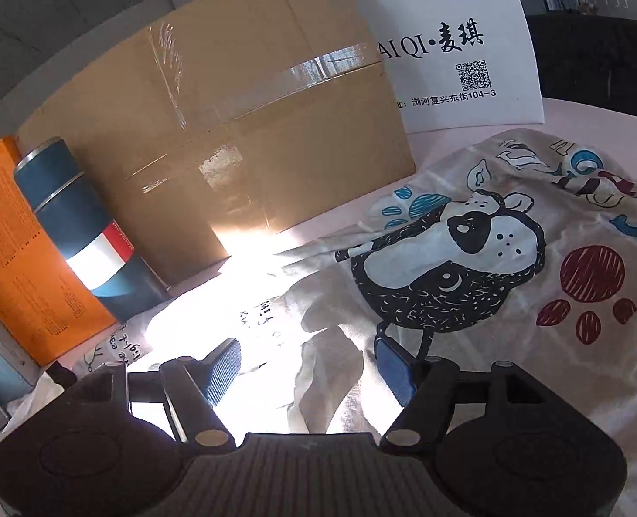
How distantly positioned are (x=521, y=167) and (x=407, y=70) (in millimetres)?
248

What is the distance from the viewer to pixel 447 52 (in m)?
0.337

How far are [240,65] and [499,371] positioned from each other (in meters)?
0.318

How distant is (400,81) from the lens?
0.407m

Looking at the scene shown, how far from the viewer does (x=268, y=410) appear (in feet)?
0.546

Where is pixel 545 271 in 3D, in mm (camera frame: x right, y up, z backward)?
(144, -7, -170)

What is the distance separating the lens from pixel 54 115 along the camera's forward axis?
0.238m

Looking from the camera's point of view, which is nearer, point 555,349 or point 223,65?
point 555,349

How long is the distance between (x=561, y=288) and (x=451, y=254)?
0.263 feet

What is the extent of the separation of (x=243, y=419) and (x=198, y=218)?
0.779 feet

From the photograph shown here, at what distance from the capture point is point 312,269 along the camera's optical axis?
9.93 inches

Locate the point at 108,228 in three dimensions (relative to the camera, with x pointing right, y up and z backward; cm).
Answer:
(-19.4, 2.9, -25.7)

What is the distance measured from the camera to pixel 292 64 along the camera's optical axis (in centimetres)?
28.0

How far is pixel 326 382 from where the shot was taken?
0.171 meters

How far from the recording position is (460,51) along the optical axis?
329 mm

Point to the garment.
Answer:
(470, 281)

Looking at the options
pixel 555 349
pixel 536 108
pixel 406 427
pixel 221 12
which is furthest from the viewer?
pixel 536 108

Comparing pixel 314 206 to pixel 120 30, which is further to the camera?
pixel 120 30
